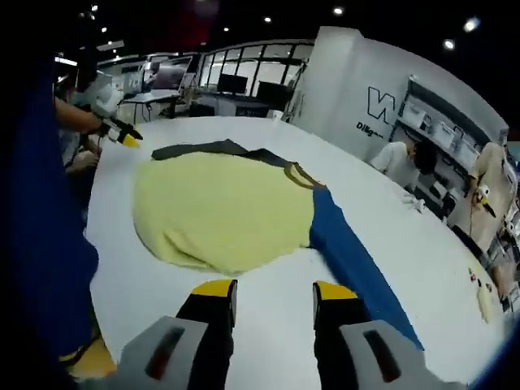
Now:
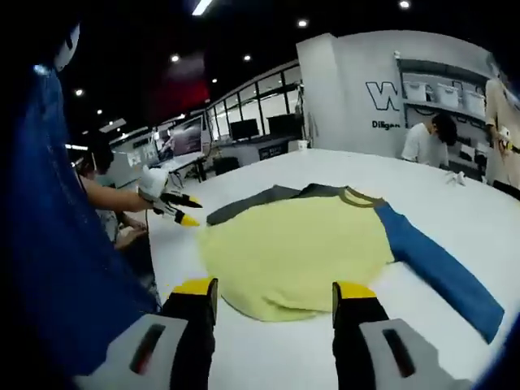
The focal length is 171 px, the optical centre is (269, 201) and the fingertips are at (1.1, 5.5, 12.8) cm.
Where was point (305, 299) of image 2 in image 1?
[203, 251]
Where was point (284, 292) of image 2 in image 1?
[187, 237]
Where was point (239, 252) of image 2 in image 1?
[164, 188]
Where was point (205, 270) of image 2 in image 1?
[133, 200]
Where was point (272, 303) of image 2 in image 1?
[172, 244]
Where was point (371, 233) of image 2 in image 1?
[298, 214]
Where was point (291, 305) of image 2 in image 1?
[188, 251]
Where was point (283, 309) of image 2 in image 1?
[179, 253]
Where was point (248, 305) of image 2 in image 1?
[150, 238]
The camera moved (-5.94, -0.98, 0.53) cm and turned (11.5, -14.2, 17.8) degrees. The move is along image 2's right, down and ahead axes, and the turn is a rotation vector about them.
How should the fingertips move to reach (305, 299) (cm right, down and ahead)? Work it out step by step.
Match in image 1: (203, 251)
Lens distortion: too large to triangulate
Depth by eye ≈ 20.9 cm
Right of the camera ≈ 5.1 cm
Down from the camera ≈ 13.8 cm
Offset = (right, down, depth) − fingertips = (5.1, 13.8, 20.9) − (1.1, 5.5, 12.8) = (4.0, 8.3, 8.1) cm
Between the fingers? no
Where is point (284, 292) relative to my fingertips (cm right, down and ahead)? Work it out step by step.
Match in image 1: (187, 237)
Lens distortion: too large to triangulate
Depth by eye ≈ 22.8 cm
Right of the camera ≈ 2.3 cm
Down from the camera ≈ 13.4 cm
Offset = (right, down, depth) − fingertips = (2.3, 13.4, 22.8) − (1.1, 5.5, 12.8) = (1.2, 7.9, 10.0) cm
Between the fingers? no
